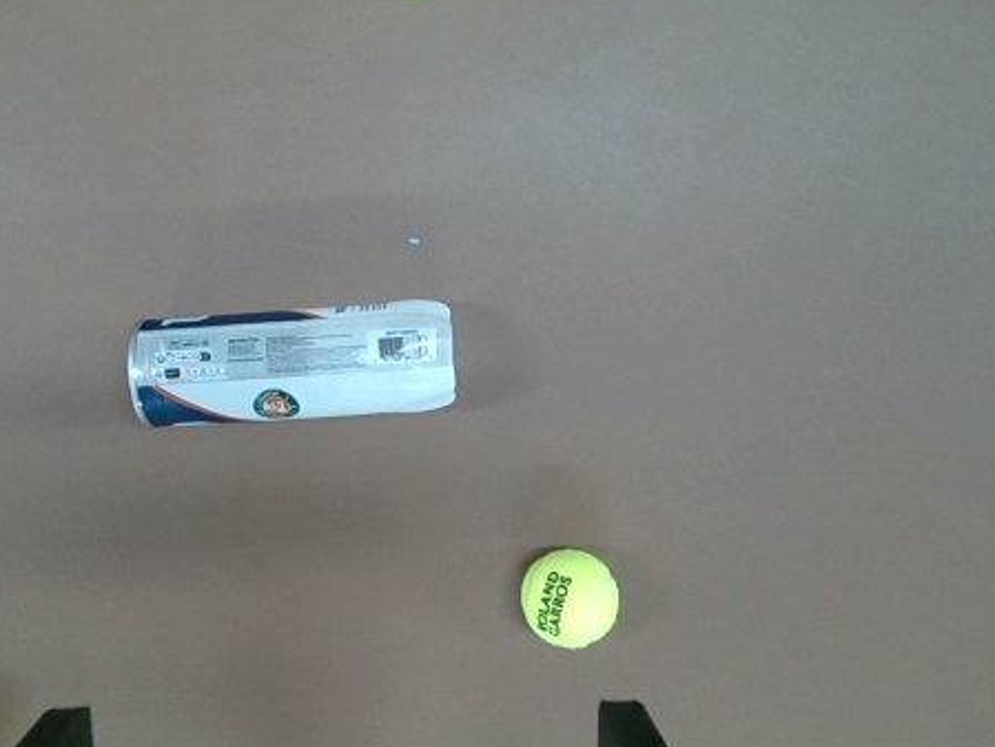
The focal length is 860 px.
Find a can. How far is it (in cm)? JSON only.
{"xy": [377, 357], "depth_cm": 54.6}
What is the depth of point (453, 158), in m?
0.590
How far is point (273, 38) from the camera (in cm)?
58.1
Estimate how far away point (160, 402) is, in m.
0.558
